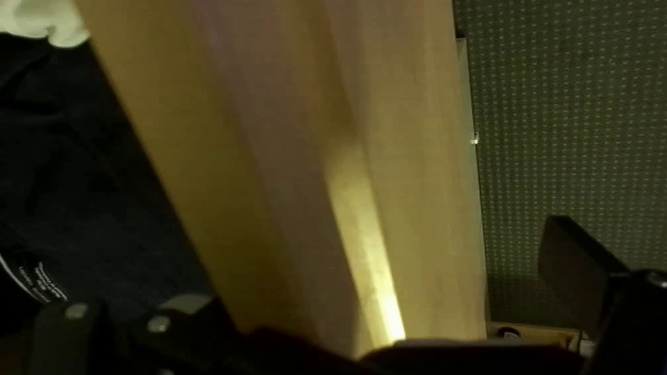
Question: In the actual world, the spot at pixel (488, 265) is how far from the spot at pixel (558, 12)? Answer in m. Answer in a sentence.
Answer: I'd say 0.853 meters.

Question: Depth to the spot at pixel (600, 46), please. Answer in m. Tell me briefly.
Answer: Around 1.199 meters.

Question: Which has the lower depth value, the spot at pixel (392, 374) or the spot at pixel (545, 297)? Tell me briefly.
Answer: the spot at pixel (392, 374)

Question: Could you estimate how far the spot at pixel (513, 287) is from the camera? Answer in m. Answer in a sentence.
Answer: The spot at pixel (513, 287) sits about 1.708 meters away.

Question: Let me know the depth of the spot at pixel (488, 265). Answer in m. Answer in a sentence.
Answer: It's about 1.690 meters away.

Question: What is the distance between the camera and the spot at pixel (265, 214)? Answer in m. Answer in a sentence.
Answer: It's roughly 0.087 meters from the lens.

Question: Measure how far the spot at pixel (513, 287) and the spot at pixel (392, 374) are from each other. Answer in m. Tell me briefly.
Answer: 1.771 meters

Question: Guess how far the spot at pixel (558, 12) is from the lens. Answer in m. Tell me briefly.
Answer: 1.183 meters or so.

